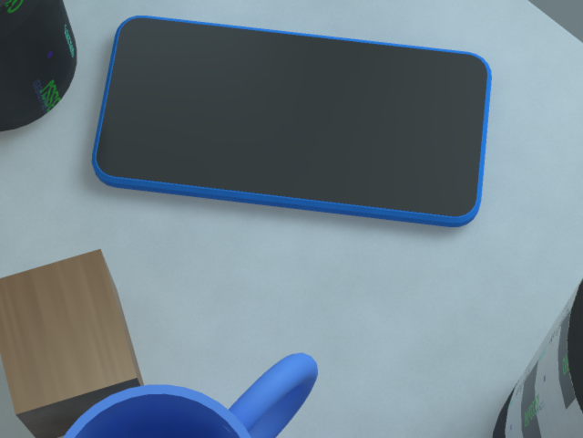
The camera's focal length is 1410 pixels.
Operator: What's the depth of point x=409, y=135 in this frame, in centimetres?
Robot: 54.8
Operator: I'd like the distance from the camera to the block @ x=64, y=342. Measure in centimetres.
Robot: 47.8
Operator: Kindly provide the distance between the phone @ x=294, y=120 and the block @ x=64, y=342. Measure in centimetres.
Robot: 13.4
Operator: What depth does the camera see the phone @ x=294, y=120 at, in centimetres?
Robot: 55.0
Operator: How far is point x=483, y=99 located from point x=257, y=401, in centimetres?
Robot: 17.4
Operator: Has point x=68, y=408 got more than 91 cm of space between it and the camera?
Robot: no
